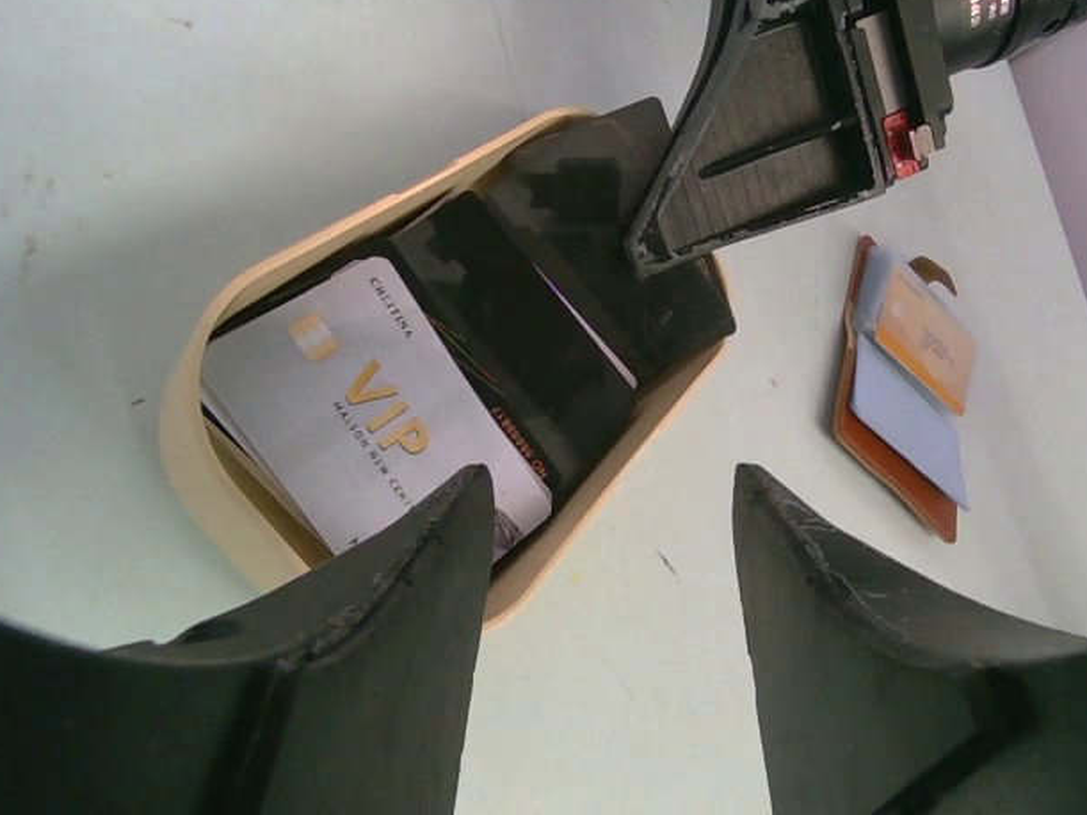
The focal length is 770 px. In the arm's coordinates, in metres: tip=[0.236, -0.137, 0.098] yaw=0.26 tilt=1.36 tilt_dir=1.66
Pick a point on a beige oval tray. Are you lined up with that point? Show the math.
Beige oval tray: pixel (267, 543)
Spot straight below the gripper: (398, 560)
Offset right in the image ≈ -0.046 m
Offset up in the image ≈ -0.009 m (measured parallel to the ground, though from here the point appears above the landing spot)
Image right, in the arm's axes = (cos(yaw), sin(yaw)) = (cos(0.26), sin(0.26)) = (0.966, 0.257)
Image up, in the arm's axes = (-sin(yaw), cos(yaw)) = (-0.257, 0.966)
Move = offset right · image right + offset up · image up = -0.046 · (0.966, 0.257) + (-0.009) · (-0.257, 0.966) = (-0.042, -0.021) m
New position = tip + move = (0.236, -0.137) + (-0.042, -0.021) = (0.194, -0.158) m
Length of the move = √((-0.042)² + (-0.021)²) = 0.047 m
Lined up (within 0.02 m)? 0.047 ≥ 0.02, so no
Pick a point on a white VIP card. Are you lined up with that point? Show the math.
White VIP card: pixel (346, 395)
Spot straight below the gripper: (398, 560)
Offset right in the image ≈ -0.031 m
Offset up in the image ≈ 0.033 m
Image right, in the arm's axes = (cos(yaw), sin(yaw)) = (cos(0.26), sin(0.26)) = (0.966, 0.257)
Image up, in the arm's axes = (-sin(yaw), cos(yaw)) = (-0.257, 0.966)
Move = offset right · image right + offset up · image up = -0.031 · (0.966, 0.257) + 0.033 · (-0.257, 0.966) = (-0.038, 0.024) m
New position = tip + move = (0.236, -0.137) + (-0.038, 0.024) = (0.198, -0.113) m
Length of the move = √((-0.038)² + 0.024²) = 0.045 m
Lined up (within 0.02 m)? 0.045 ≥ 0.02, so no
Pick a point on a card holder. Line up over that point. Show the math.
Card holder: pixel (927, 502)
Spot straight below the gripper: (398, 560)
Offset right in the image ≈ 0.269 m
Offset up in the image ≈ 0.060 m
Image right, in the arm's axes = (cos(yaw), sin(yaw)) = (cos(0.26), sin(0.26)) = (0.966, 0.257)
Image up, in the arm's axes = (-sin(yaw), cos(yaw)) = (-0.257, 0.966)
Move = offset right · image right + offset up · image up = 0.269 · (0.966, 0.257) + 0.060 · (-0.257, 0.966) = (0.244, 0.127) m
New position = tip + move = (0.236, -0.137) + (0.244, 0.127) = (0.480, -0.010) m
Length of the move = √(0.244² + 0.127²) = 0.275 m
Already lined up (within 0.02 m)? 0.275 ≥ 0.02, so no
